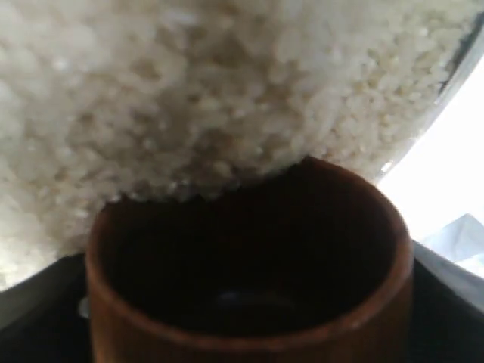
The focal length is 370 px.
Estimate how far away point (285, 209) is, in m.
0.108
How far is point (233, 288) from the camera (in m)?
0.120
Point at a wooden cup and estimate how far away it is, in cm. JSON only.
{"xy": [288, 270], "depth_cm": 11.8}
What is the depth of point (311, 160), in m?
0.102
